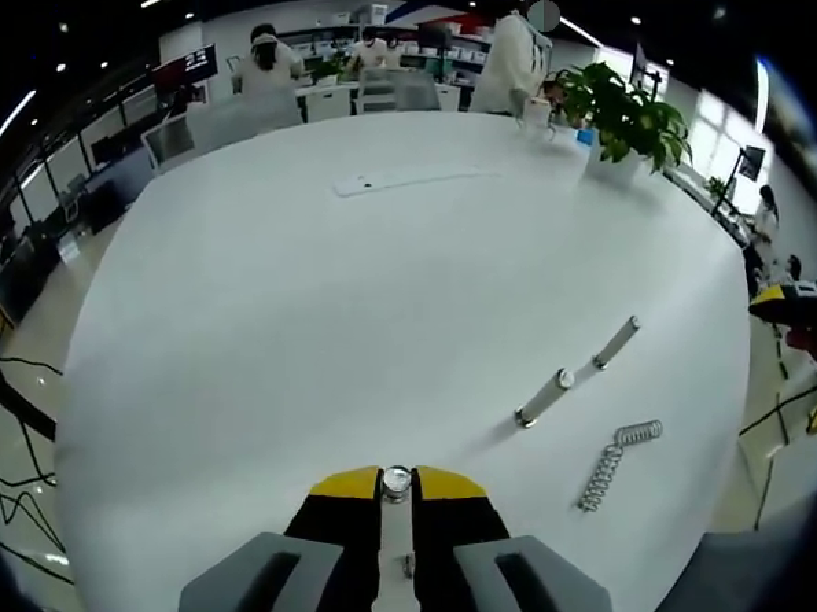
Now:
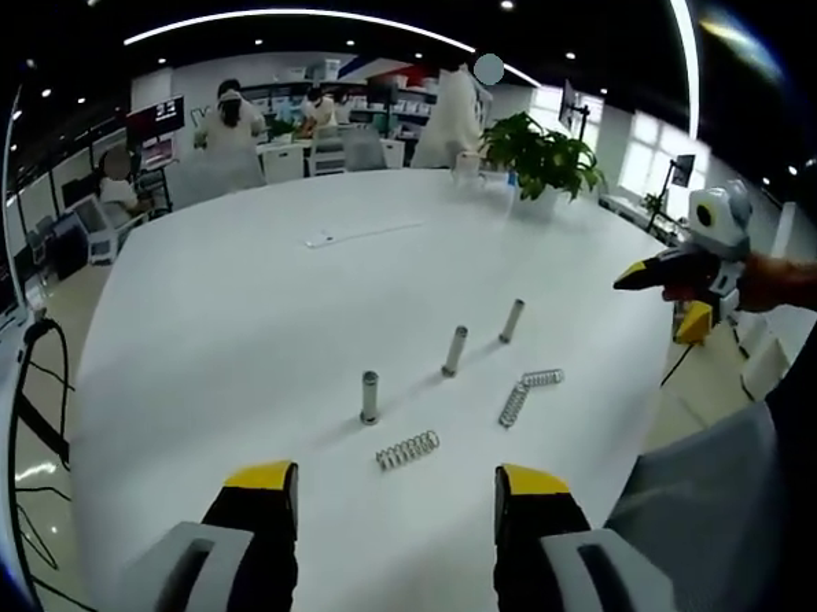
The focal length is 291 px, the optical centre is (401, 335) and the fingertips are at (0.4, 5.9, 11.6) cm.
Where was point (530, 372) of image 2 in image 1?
[626, 426]
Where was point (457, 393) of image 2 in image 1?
[532, 450]
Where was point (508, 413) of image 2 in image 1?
[592, 491]
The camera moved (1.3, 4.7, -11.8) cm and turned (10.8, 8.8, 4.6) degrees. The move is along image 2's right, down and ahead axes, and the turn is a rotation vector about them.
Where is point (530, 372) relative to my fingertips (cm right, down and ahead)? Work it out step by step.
Same point in image 1: (626, 426)
Lens distortion: too large to triangulate
Estimated depth ~ 30.8 cm
Right of the camera ~ 14.8 cm
Down from the camera ~ 4.3 cm
From the fingertips = (right, down, depth) - fingertips = (14.8, 4.3, 30.8) - (0.4, 5.9, 11.6) = (14.4, -1.6, 19.2) cm
Between the fingers? no
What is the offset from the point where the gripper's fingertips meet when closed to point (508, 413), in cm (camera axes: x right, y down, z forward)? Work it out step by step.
Same point in image 1: (592, 491)
Lens distortion: too large to triangulate
Estimated depth ~ 26.0 cm
Right of the camera ~ 10.3 cm
Down from the camera ~ 7.6 cm
From the fingertips = (right, down, depth) - fingertips = (10.3, 7.6, 26.0) - (0.4, 5.9, 11.6) = (9.9, 1.7, 14.4) cm
Between the fingers? no
